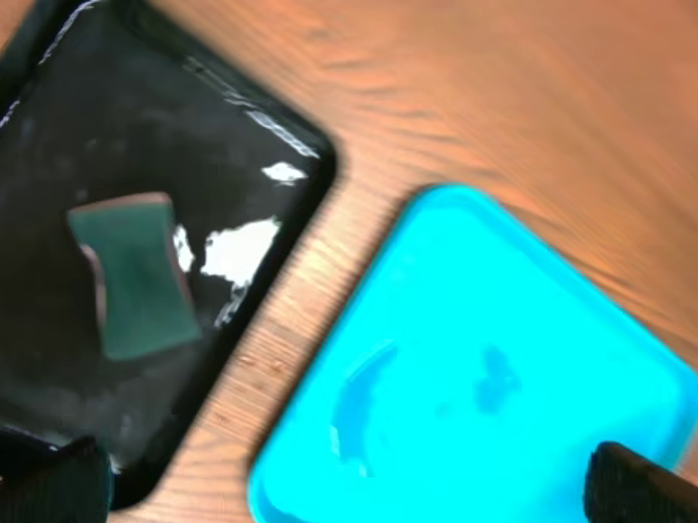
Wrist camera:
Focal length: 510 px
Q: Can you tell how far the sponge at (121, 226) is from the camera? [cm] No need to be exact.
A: The sponge at (121, 226) is at a depth of 31 centimeters.
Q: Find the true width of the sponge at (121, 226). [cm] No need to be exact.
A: For the sponge at (121, 226), the width is 5 centimeters.
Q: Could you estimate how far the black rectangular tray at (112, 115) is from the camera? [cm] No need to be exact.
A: The black rectangular tray at (112, 115) is at a depth of 31 centimeters.
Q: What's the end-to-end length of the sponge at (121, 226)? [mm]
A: A ruler laid along the sponge at (121, 226) would read about 98 millimeters.
